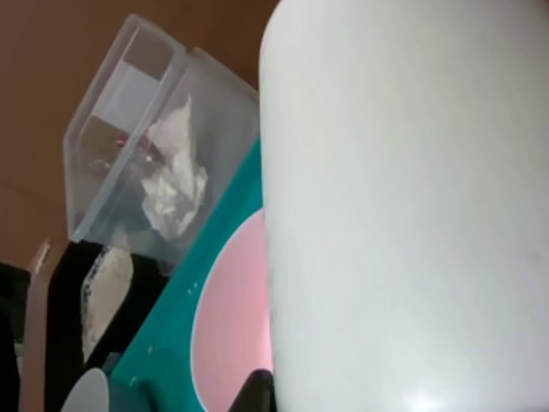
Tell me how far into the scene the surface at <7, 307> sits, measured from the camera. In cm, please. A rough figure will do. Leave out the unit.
208
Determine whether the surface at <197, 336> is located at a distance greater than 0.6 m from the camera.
No.
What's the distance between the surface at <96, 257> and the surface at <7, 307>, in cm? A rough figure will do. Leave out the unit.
161
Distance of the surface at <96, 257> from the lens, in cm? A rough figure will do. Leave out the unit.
72
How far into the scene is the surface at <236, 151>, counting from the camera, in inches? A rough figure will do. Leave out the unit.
19
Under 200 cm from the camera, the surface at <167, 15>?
Yes.
